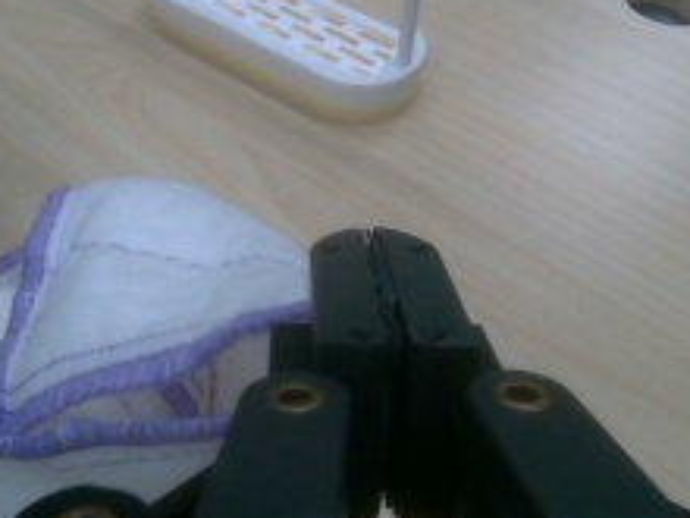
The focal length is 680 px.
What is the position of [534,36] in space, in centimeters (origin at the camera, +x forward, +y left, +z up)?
(38.7, -10.6, 12.6)

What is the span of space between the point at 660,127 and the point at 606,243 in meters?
0.09

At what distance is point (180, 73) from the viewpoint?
0.35 metres

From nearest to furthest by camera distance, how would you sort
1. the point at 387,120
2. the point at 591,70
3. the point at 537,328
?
the point at 537,328 → the point at 387,120 → the point at 591,70

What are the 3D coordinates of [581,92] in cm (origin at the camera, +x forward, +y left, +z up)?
(36.2, -12.3, 8.7)

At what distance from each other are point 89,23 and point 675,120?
1.053ft

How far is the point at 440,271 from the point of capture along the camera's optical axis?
0.315 ft

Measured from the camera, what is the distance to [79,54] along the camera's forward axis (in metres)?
0.36

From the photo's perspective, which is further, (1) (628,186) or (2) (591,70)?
(2) (591,70)

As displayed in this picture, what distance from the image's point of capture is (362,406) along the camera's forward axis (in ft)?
0.26

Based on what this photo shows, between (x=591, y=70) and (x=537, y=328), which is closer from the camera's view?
(x=537, y=328)

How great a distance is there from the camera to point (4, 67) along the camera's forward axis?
0.35m

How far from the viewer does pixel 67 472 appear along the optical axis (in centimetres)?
12.1

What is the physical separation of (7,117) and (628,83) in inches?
12.73

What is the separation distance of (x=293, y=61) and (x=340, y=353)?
27.2cm

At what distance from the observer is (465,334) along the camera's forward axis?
81 millimetres

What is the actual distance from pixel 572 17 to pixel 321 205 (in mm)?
204

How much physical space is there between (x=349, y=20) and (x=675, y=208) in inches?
7.42

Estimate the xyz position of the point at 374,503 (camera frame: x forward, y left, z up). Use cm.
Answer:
(8.1, -0.3, -2.9)

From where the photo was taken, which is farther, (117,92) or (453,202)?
(117,92)

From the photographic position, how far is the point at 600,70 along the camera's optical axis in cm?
37.3

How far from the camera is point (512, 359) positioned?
269 millimetres

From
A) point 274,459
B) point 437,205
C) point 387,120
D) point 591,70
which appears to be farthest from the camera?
point 591,70
